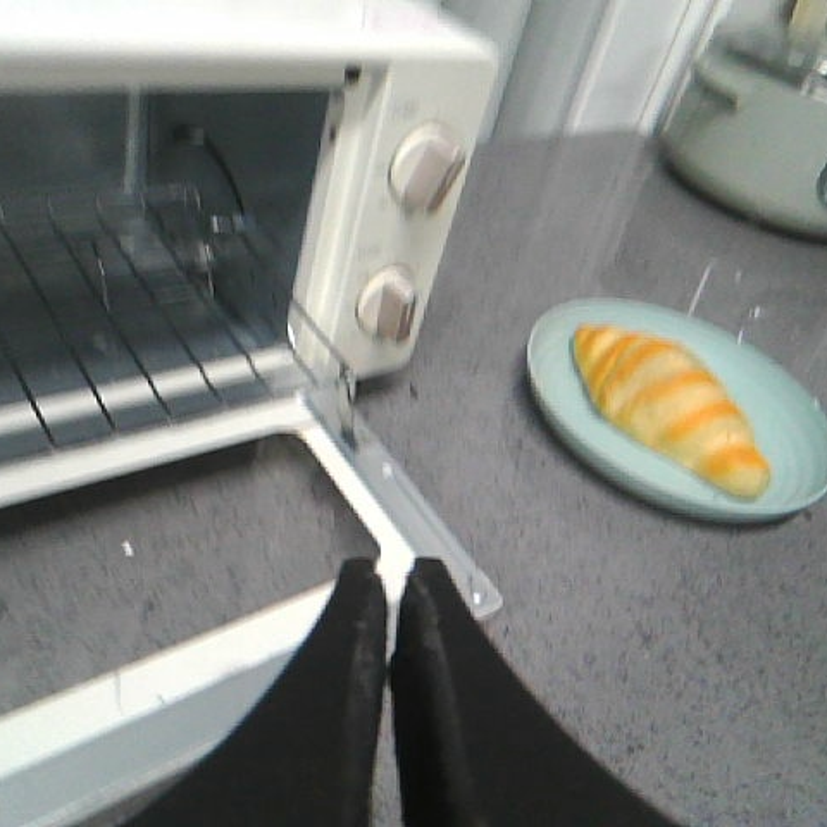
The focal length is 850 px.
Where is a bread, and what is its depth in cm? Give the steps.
Position in the image: (646, 383)
Endpoints: (575, 340), (766, 459)
Apparent span = sqrt((766 - 575)**2 + (459 - 340)**2) = 225 px
Physical span ~ 13.8 cm
Depth = focal length * physical span / apparent span = 850 * 13.8 / 225 = 52.1 cm
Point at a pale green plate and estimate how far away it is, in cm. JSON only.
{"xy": [796, 438], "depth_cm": 56.3}
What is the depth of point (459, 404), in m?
0.516
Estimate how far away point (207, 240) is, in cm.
49.2
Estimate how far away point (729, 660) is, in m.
0.408
